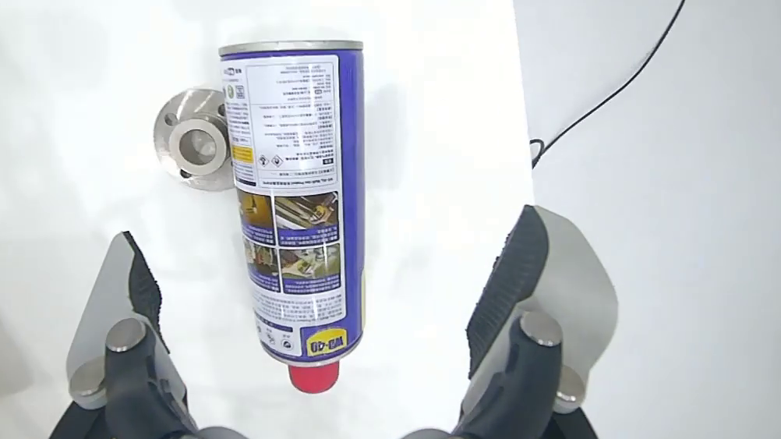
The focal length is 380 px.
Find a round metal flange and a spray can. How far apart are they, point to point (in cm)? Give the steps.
Round metal flange: at (191, 125), depth ≈ 19.2 cm
Spray can: at (291, 97), depth ≈ 14.7 cm
Difference in the image plane ≈ 5.7 cm
Depth difference = 19.2 - 14.7 = 4.5 cm
Straight-line distance = √(difference in the image plane² + depth difference²) = √(5.7² + 4.5²) = 7.3 cm
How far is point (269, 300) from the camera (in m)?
0.187
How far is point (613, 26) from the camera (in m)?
0.797
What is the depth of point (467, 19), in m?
0.199
